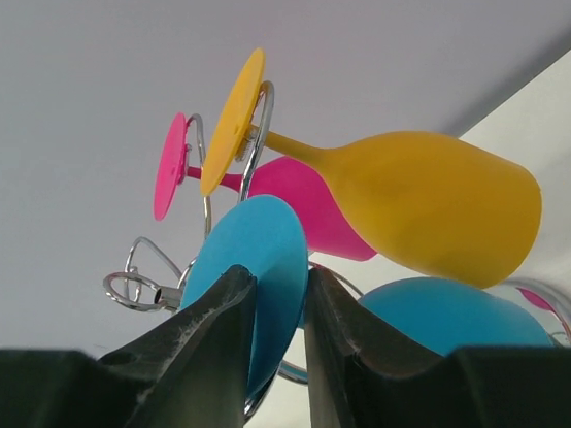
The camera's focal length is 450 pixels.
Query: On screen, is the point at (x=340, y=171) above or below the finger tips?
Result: above
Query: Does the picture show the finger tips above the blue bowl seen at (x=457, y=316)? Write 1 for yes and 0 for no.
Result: 1
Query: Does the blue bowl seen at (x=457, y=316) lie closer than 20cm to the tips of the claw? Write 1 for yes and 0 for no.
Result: 1
